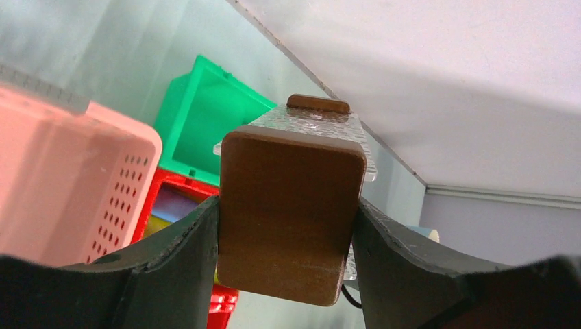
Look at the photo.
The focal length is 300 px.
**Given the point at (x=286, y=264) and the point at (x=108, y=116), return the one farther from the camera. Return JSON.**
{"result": "point at (x=108, y=116)"}

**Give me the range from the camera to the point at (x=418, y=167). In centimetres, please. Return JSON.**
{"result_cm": 87.4}

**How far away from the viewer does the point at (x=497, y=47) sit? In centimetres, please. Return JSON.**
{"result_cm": 37.3}

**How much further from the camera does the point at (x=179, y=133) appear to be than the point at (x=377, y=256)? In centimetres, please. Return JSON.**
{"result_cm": 18.2}

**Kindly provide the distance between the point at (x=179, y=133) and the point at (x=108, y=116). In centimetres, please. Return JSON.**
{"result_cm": 6.2}

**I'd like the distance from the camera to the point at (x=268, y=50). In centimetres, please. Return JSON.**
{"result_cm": 46.4}

